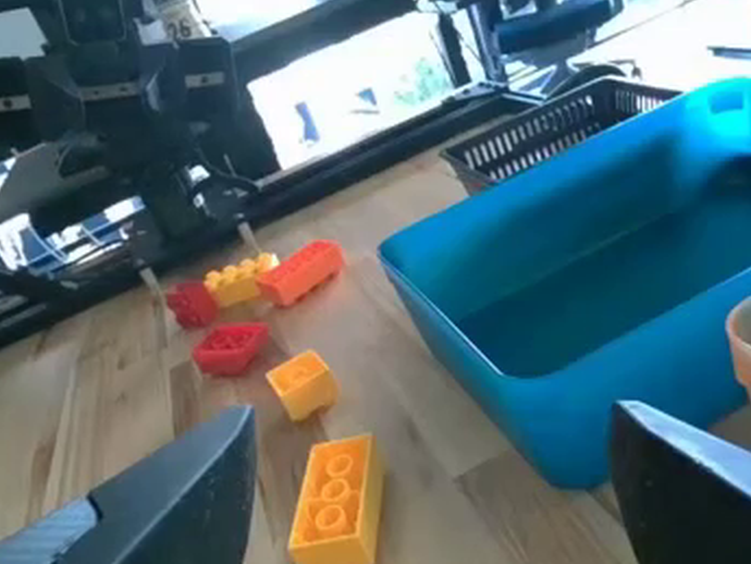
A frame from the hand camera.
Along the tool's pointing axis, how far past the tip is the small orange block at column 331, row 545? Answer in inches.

5.7

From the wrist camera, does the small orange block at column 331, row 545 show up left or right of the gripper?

left

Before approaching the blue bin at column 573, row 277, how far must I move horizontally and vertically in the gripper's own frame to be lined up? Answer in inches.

4.5 to the right, 3.1 down

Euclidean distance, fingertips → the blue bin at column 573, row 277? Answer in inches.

13.9

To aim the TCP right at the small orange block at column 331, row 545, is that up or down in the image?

down

